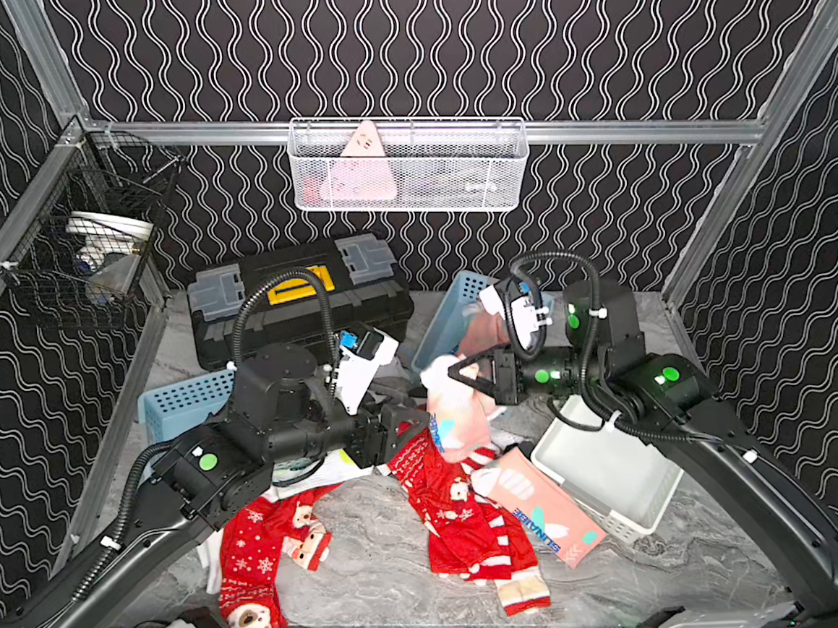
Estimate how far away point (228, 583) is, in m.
0.807
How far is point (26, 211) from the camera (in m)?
0.787
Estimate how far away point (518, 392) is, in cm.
61.4
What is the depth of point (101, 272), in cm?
84.4
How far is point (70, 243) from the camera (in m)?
0.944
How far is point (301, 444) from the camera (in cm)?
54.4
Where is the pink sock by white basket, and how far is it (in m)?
(536, 496), 0.866 m
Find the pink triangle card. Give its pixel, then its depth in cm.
(362, 173), 88.2 cm
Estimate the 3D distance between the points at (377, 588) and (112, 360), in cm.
68.8
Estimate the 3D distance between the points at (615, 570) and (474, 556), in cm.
23.0
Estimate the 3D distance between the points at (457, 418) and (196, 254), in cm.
75.9
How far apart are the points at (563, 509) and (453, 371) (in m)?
0.347
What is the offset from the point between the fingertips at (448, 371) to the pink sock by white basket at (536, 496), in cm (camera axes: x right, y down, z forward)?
16.1, 20.7, 17.4
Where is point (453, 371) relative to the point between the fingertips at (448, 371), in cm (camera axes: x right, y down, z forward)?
0.5, 0.1, -0.9
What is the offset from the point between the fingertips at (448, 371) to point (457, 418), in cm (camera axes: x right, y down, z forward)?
1.5, 6.5, 2.8
